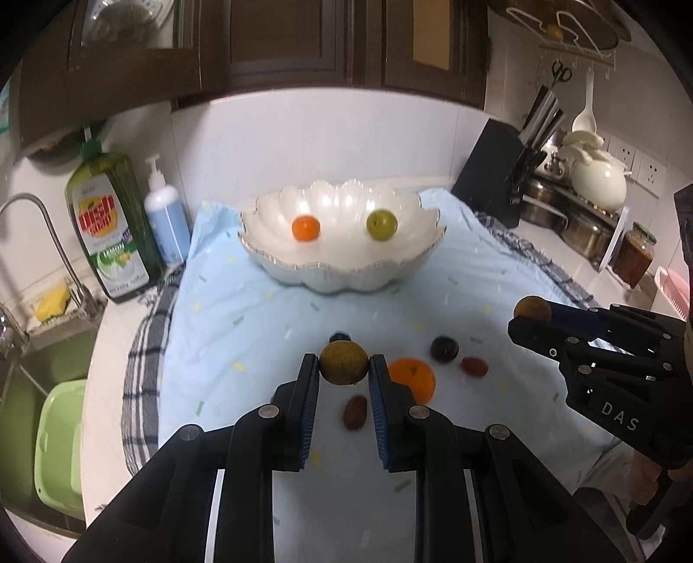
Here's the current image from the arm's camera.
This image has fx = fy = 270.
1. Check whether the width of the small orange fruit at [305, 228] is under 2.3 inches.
yes
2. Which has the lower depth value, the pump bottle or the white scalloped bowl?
white scalloped bowl
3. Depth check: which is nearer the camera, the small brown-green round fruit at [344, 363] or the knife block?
small brown-green round fruit
